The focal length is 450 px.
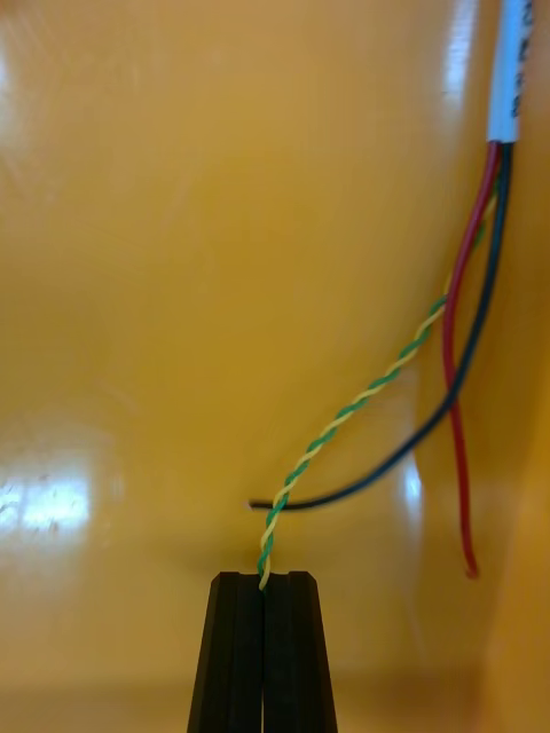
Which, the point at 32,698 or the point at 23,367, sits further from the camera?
the point at 32,698

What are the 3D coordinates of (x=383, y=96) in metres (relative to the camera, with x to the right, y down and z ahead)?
(0.020, -0.046, 0.076)

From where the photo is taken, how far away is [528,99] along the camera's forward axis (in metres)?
0.077

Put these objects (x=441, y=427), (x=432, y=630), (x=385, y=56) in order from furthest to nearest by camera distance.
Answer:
(x=432, y=630) > (x=441, y=427) > (x=385, y=56)

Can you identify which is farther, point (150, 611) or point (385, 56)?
point (150, 611)

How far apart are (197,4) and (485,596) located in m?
0.147

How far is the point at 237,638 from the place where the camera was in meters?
0.089

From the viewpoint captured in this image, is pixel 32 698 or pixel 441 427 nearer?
pixel 441 427

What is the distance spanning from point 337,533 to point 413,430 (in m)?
0.032

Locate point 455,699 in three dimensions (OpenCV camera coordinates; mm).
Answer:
(57, 101, 135)

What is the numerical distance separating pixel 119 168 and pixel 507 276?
0.076 m

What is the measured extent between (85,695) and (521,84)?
18.0cm

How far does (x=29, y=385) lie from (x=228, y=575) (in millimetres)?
61

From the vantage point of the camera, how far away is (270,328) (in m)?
0.091

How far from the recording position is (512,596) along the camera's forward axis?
0.374ft

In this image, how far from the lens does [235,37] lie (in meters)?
0.073

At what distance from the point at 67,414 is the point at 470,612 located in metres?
0.117

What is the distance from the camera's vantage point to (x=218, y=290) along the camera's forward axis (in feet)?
0.288

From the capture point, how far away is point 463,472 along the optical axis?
0.105 m

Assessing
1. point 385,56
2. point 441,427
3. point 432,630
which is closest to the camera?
point 385,56

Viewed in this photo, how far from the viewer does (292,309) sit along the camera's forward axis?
0.294 ft

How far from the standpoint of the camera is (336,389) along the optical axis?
0.096 m

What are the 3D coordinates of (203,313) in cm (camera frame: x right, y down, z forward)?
(-1.2, -1.0, 8.9)
